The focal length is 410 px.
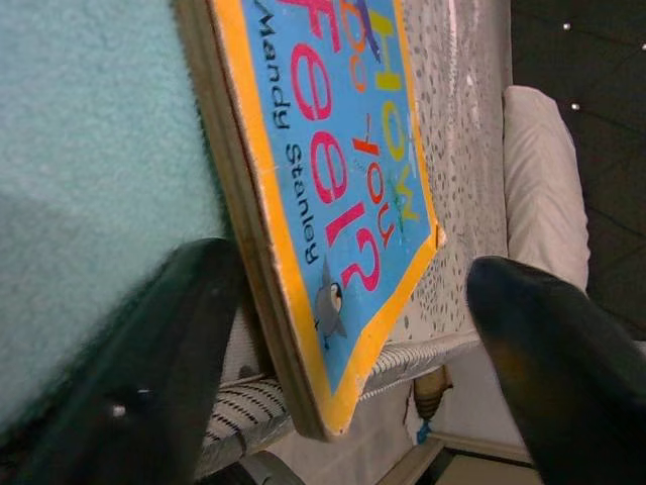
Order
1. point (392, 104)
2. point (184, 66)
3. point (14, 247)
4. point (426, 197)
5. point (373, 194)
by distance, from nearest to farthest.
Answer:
point (14, 247) < point (184, 66) < point (373, 194) < point (392, 104) < point (426, 197)

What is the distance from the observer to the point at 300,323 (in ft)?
0.321

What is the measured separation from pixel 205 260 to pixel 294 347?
3.2 centimetres

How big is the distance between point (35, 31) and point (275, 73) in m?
0.047

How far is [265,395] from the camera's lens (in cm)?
10.3

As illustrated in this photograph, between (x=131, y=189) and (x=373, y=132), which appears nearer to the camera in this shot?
(x=131, y=189)

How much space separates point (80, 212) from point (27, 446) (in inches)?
1.54

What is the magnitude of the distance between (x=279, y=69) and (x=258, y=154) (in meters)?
0.024

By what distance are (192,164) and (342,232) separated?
0.051 meters

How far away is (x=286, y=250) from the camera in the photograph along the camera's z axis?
0.317 ft

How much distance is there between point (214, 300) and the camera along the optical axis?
0.254 feet

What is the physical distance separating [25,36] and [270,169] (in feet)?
0.160

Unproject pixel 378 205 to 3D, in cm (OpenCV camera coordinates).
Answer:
(2.0, -1.4, 16.3)

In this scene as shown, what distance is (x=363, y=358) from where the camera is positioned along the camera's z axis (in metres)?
0.131

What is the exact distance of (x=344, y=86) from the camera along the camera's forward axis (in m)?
0.141

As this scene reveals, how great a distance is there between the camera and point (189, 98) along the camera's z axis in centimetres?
9.3

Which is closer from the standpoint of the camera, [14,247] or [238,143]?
[14,247]

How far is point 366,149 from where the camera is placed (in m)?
0.156

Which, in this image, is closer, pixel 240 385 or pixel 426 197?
pixel 240 385

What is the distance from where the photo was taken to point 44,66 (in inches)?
2.68

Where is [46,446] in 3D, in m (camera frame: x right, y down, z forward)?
(-0.037, 0.027, 0.054)

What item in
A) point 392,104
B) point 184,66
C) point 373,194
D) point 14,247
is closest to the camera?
point 14,247

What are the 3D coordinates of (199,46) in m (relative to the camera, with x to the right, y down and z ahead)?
(-0.027, -0.041, 0.086)
